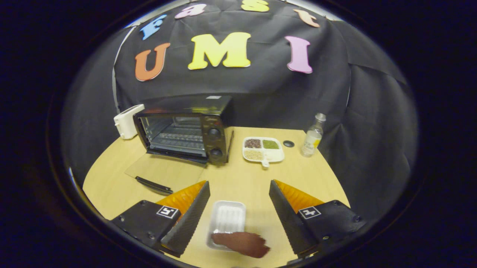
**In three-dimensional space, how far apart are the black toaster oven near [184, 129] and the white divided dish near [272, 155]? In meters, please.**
0.404m

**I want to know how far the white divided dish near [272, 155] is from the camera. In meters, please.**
0.428m

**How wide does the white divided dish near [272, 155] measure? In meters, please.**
0.158m

